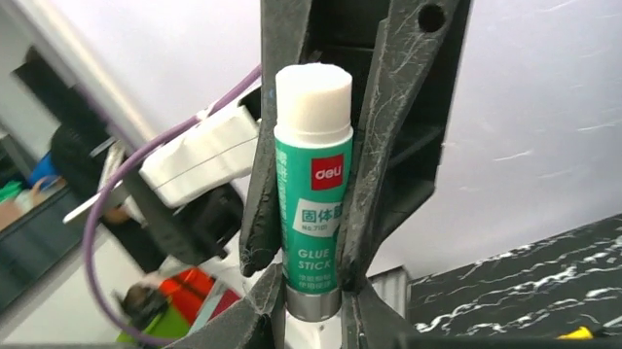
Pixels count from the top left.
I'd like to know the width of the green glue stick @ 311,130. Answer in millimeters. 16 mm
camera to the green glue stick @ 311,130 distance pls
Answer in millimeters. Close to 96 mm.
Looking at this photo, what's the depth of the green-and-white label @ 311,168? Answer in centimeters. Looks like 10.0 cm.
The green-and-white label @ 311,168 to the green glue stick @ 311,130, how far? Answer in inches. Estimated: 0.4 in.
